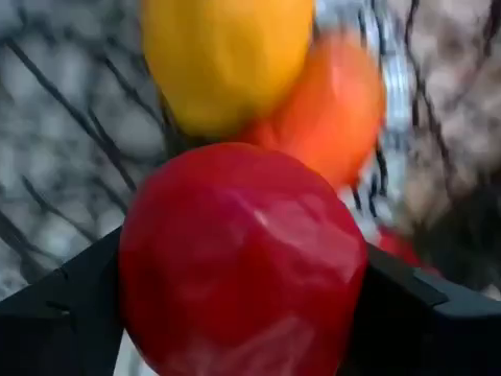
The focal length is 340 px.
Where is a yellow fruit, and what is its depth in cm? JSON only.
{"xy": [225, 46], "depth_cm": 13.7}
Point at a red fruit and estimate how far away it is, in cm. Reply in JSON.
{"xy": [241, 256], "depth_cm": 6.6}
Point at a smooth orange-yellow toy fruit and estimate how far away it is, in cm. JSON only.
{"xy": [323, 126], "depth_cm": 15.2}
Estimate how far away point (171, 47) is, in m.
0.144
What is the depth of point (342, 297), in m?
0.070
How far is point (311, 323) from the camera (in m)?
0.069
